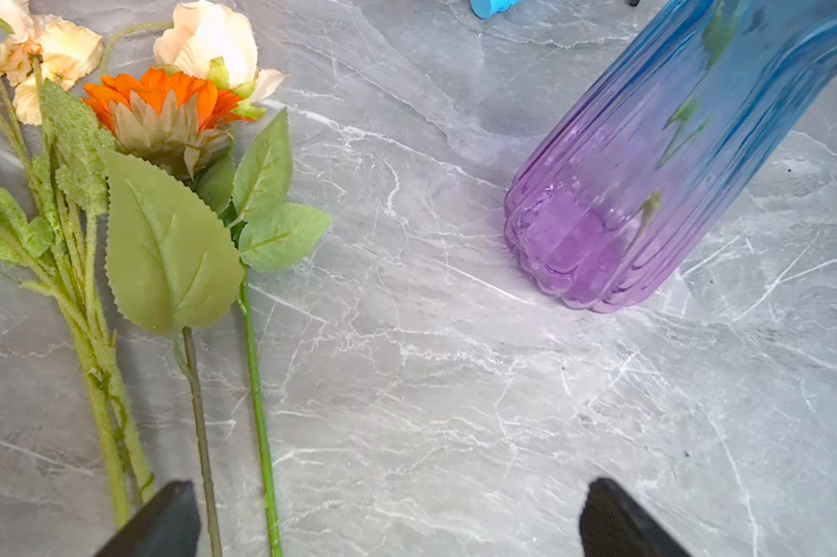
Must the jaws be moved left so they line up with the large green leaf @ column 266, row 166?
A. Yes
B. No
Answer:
A
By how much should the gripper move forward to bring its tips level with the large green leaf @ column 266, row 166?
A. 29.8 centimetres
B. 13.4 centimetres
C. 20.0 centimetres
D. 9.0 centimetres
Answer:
C
